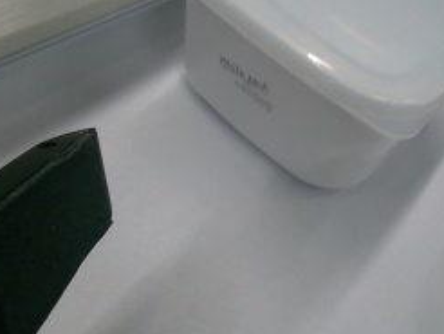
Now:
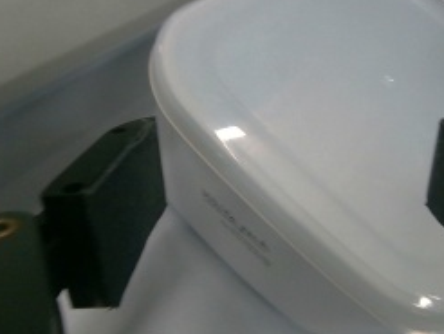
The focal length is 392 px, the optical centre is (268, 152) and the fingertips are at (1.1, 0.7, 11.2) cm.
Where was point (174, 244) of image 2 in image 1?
[192, 120]
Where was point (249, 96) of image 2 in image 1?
out of view
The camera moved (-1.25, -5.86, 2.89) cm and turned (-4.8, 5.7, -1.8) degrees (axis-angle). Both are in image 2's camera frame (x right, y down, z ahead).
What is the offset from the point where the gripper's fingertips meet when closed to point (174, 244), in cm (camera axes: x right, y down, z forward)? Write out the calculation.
Same point in image 1: (192, 120)
Lens distortion: small
Without the rotation = (192, 120) rotated by (4.8, -5.7, 1.8) degrees = (151, 82)
Parallax in y = 82 - 244 = -162 px
Pixels from centre = 82 - 152 = -70 px
Depth = (focal length * move down - pixels from centre * move ahead) / parallax = (392 * (-5.86) - (-70) * 2.89) / (-162) = (-2297.12 - (-202.3)) / (-162) = -2094.82 / (-162) = 12.9 cm
Right of the camera = (x - centre x) * depth / focal length = (174 - 268) * 12.9 / 392 = -3.1 cm
Down from the camera = (y - centre y) * depth / focal length = (244 - 152) * 12.9 / 392 = 3.0 cm
From the fingertips = (right, down, depth) - fingertips = (-3.1, 3.0, 12.9) - (1.1, 0.7, 11.2) = (-4.2, 2.3, 1.7) cm
Between the fingers? no
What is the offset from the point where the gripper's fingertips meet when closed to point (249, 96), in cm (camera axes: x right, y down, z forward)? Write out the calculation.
Same point in image 1: out of view, so can't triangulate
Estimated depth ~ 9.2 cm
Right of the camera = (x - centre x) * depth / focal length = (249 - 268) * 9.2 / 392 = -0.4 cm
Down from the camera = (y - centre y) * depth / focal length = (96 - 152) * 9.2 / 392 = -1.3 cm
From the fingertips = (right, down, depth) - fingertips = (-0.4, -1.3, 9.2) - (1.1, 0.7, 11.2) = (-1.5, -2.0, -2.0) cm
Between the fingers? no
